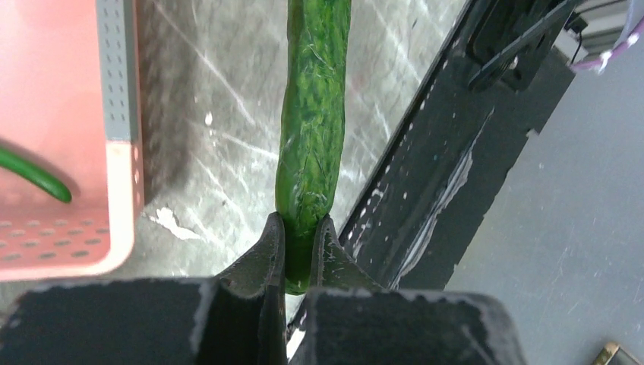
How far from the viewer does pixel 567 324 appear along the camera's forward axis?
376mm

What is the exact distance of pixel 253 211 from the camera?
0.26 meters

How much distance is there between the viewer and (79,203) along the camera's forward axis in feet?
0.73

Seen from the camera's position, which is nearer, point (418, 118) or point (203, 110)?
point (203, 110)

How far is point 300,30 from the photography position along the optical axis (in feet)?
0.45

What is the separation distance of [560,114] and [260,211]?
0.976 feet

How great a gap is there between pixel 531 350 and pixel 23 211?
49.2 centimetres

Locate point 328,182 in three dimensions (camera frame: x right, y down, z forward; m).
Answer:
(0.003, -0.001, 0.135)

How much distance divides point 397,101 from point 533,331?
0.31 metres

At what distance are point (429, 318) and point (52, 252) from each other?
20.1cm

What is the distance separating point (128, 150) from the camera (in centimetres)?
15.3

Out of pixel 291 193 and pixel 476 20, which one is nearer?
pixel 291 193

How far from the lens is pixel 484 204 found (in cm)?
30.9

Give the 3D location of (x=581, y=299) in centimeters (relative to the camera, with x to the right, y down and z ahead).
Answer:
(30.0, 13.3, 37.4)

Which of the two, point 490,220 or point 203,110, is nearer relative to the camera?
point 203,110

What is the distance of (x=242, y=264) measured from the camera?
0.290ft

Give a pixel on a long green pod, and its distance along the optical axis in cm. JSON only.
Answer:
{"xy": [313, 114], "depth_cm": 13.3}

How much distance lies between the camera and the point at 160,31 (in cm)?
21.8
